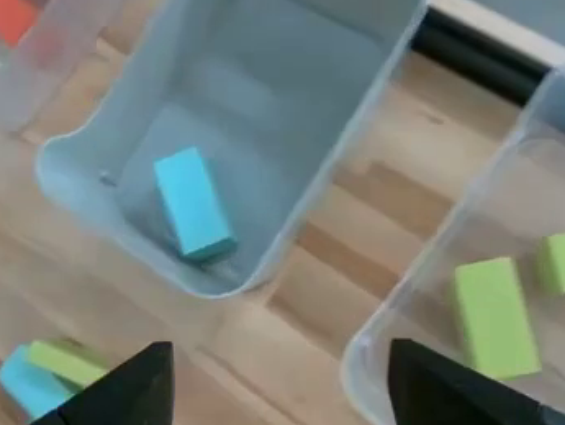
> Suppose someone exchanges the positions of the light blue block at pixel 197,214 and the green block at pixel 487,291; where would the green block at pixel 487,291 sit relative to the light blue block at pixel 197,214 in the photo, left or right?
Left.
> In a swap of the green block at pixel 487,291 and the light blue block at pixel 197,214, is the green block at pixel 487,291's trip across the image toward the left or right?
Left.
